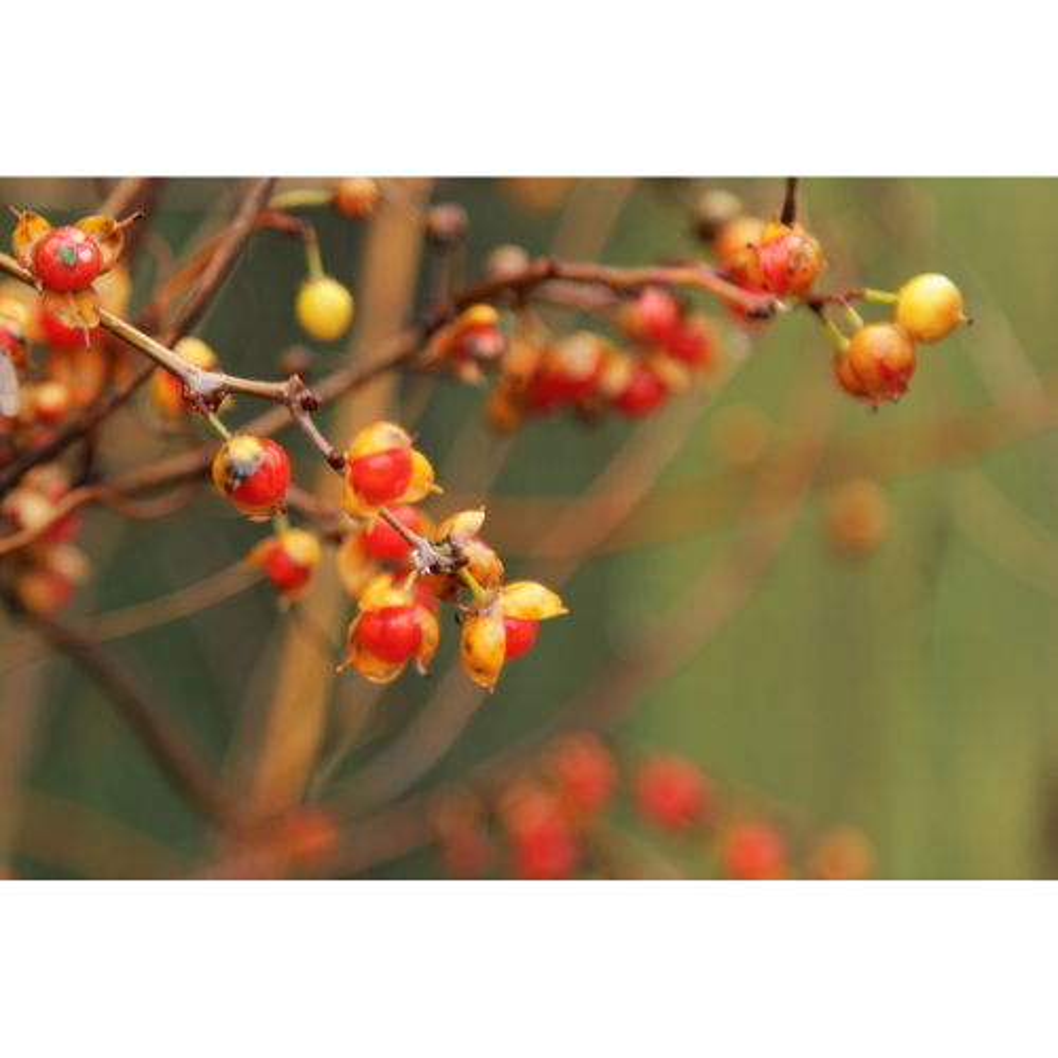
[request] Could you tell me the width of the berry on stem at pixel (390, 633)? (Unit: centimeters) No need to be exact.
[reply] 1 centimeter.
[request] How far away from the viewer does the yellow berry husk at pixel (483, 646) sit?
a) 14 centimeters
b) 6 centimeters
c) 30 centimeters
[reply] a
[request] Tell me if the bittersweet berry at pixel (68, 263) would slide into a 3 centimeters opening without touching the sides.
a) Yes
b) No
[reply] a
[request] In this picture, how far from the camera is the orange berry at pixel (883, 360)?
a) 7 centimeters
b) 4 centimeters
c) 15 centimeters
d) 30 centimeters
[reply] c
